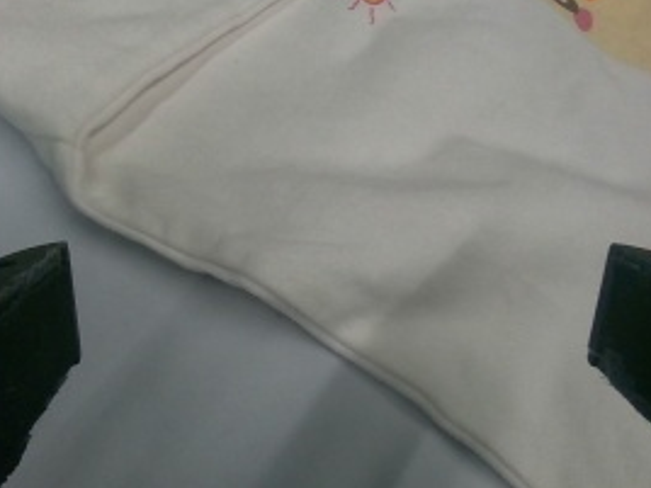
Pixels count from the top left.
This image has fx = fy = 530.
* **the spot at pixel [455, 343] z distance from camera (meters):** 0.136
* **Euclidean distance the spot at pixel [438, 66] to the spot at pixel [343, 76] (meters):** 0.033
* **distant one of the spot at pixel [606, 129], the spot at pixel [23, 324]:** spot at pixel [606, 129]
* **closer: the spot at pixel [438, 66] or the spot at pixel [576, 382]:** spot at pixel [576, 382]
